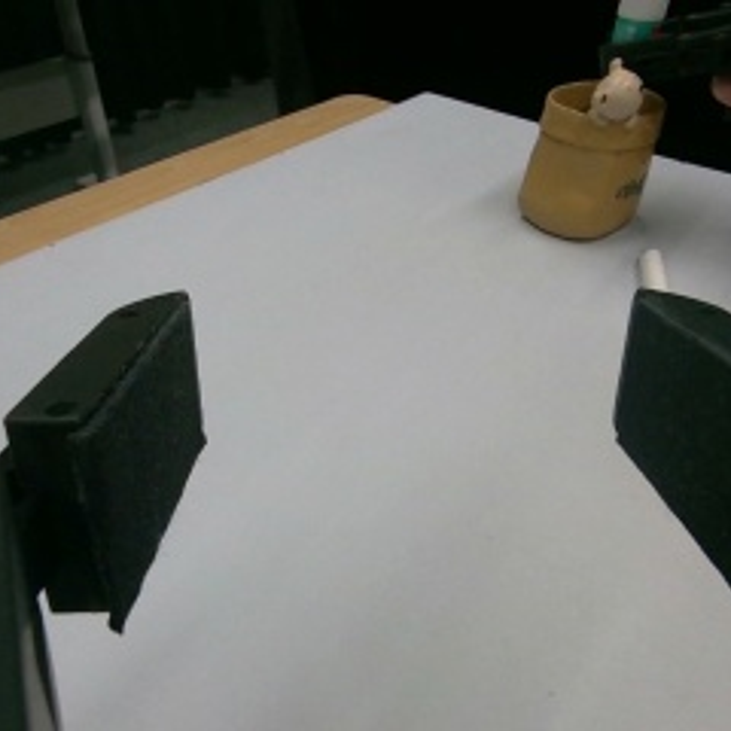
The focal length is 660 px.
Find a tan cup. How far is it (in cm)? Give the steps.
Position in the image: (592, 159)
Edges: (536, 143), (644, 174)
Size in pixels = sqrt((644 - 536)^2 + (174 - 143)^2) = 112 px
True size: about 6.8 cm
Depth = focal length * true size / size in pixels = 660 * 6.8 / 112 = 40.1 cm
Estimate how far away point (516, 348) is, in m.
0.340
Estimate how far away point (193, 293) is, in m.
0.377
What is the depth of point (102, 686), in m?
0.206
